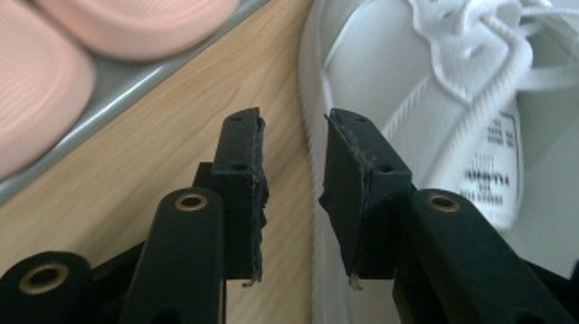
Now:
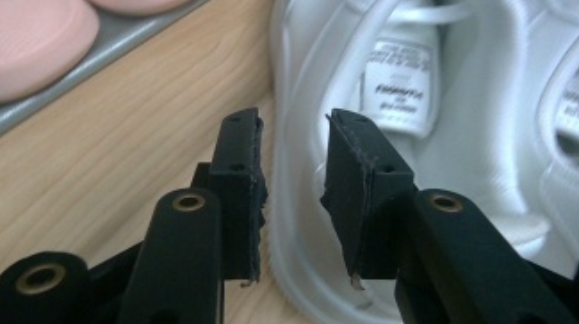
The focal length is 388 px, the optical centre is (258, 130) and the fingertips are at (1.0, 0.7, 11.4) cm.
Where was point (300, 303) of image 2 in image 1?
out of view
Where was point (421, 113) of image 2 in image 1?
[508, 203]
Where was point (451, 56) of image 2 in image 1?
[536, 124]
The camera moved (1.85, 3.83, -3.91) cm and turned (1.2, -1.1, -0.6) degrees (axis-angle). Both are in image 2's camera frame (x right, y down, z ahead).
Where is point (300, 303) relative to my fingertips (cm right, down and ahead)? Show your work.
Match in image 1: out of view, so can't triangulate
Estimated depth ≈ 15.6 cm
Right of the camera = (x − centre x) × depth / focal length = (300 − 258) × 15.6 / 388 = 1.7 cm
Down from the camera = (y − centre y) × depth / focal length = (303 − 130) × 15.6 / 388 = 7.0 cm
From the fingertips = (right, down, depth) − fingertips = (1.7, 7.0, 15.6) − (1.0, 0.7, 11.4) = (0.7, 6.3, 4.2) cm
If I closed now, would that point be between the fingertips? no
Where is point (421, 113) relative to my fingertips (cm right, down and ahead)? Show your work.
Match in image 1: (508, 203)
Lens distortion: small
Corrected for the turn = (508, 203) rotated by (-1.2, 1.1, 0.6) degrees = (519, 215)
Parallax in y = 215 − 113 = 102 px
Pixels from centre = 215 − 130 = 85 px
Depth = (focal length × move down − pixels from centre × move ahead) / parallax = (388 × 3.83 − 85 × (-3.91)) / 102 = (1486.04 − (-332.35)) / 102 = 1818.39 / 102 = 17.8 cm
Right of the camera = (x − centre x) × depth / focal length = (421 − 258) × 17.8 / 388 = 7.5 cm
Down from the camera = (y − centre y) × depth / focal length = (113 − 130) × 17.8 / 388 = -0.8 cm
From the fingertips = (right, down, depth) − fingertips = (7.5, -0.8, 17.8) − (1.0, 0.7, 11.4) = (6.5, -1.5, 6.4) cm
If I closed now, would that point be between the fingertips? no
